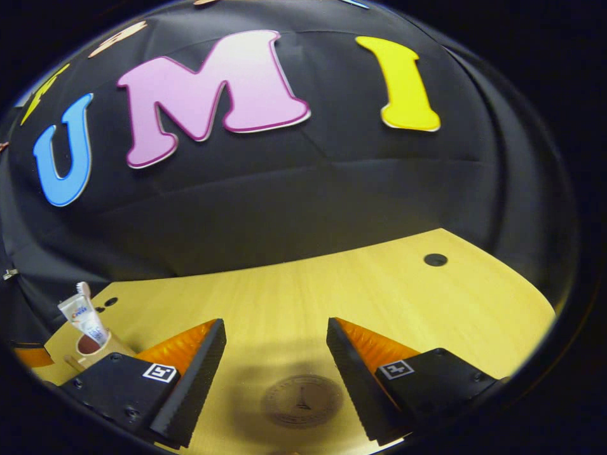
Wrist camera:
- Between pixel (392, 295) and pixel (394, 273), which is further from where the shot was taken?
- Pixel (394, 273).
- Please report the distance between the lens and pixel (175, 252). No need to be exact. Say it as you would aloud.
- Forty-two centimetres.
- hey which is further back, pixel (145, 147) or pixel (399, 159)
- Pixel (399, 159).
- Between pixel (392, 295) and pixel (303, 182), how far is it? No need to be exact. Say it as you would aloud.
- Twenty-eight centimetres.
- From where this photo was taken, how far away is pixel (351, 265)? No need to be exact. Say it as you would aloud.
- Forty-two centimetres.
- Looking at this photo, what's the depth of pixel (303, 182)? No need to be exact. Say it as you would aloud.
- Thirty-eight centimetres.
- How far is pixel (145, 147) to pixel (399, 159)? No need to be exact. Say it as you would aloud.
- Fifty-one centimetres.
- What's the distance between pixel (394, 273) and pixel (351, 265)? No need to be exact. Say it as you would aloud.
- Ten centimetres.
